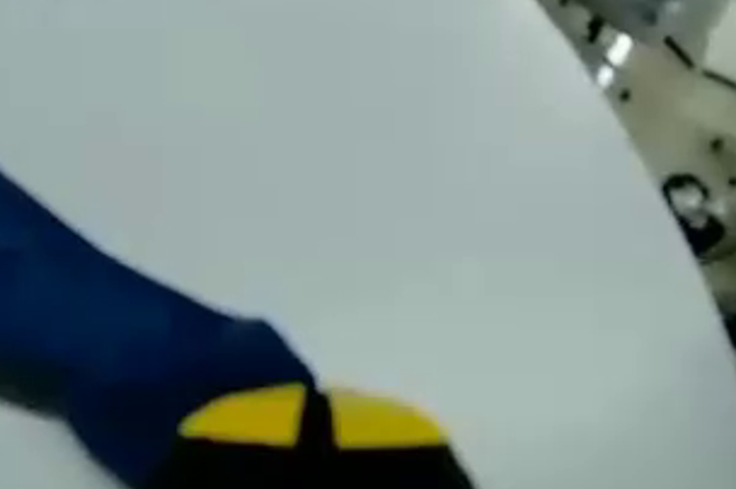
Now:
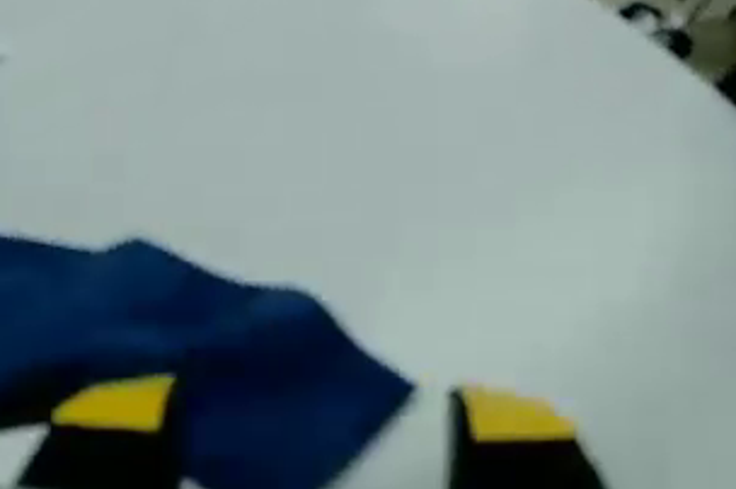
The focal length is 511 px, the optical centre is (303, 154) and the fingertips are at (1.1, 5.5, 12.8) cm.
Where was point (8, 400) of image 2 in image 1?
out of view
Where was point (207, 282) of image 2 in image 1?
[189, 314]
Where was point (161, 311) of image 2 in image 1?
[139, 341]
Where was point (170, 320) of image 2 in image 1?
[142, 351]
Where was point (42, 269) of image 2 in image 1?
[44, 244]
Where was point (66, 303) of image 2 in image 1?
[60, 296]
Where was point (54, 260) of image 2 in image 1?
[61, 242]
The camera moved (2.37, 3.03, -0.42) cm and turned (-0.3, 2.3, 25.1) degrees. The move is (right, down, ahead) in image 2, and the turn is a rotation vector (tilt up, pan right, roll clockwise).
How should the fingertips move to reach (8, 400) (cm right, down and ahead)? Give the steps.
Match in image 1: out of view, so can't triangulate
Depth by eye: about 14.8 cm
Right of the camera: about -10.8 cm
Down from the camera: about 9.0 cm
Offset = (right, down, depth) - fingertips = (-10.8, 9.0, 14.8) - (1.1, 5.5, 12.8) = (-11.9, 3.5, 2.0) cm
Between the fingers? no
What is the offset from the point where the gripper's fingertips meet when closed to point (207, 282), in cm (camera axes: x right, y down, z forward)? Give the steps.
Match in image 1: (189, 314)
Lens distortion: too large to triangulate
Depth by eye: about 18.2 cm
Right of the camera: about -3.6 cm
Down from the camera: about 4.7 cm
Offset = (right, down, depth) - fingertips = (-3.6, 4.7, 18.2) - (1.1, 5.5, 12.8) = (-4.7, -0.8, 5.4) cm
Between the fingers? no
